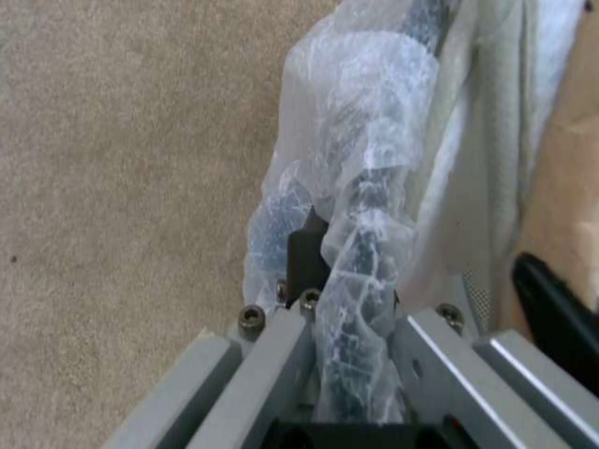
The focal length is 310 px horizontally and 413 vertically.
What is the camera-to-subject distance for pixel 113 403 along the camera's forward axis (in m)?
0.307

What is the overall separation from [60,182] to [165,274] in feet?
0.447

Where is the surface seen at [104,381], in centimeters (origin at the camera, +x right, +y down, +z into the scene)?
(-20.0, 12.2, 31.1)

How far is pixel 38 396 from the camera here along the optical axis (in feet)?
0.987

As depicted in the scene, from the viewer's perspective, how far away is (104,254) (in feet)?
1.075

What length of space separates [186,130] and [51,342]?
0.716 feet

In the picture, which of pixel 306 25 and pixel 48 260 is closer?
pixel 48 260

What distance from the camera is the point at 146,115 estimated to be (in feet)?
1.156

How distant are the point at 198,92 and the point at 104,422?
0.285 metres

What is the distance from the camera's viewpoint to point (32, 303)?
0.310 m

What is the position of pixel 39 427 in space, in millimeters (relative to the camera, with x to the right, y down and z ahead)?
(-255, 150, 297)

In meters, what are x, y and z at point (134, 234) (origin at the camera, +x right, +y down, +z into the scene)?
(-0.181, 0.008, 0.335)

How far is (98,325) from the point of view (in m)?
0.318

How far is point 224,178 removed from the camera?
14.10 inches

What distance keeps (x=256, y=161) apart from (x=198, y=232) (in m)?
0.093

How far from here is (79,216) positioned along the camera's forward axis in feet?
1.075

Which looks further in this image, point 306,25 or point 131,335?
point 306,25

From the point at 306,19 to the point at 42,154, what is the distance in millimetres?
327

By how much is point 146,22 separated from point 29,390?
1.066 feet

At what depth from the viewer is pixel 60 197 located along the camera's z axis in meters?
0.327

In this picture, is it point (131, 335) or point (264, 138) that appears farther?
point (264, 138)
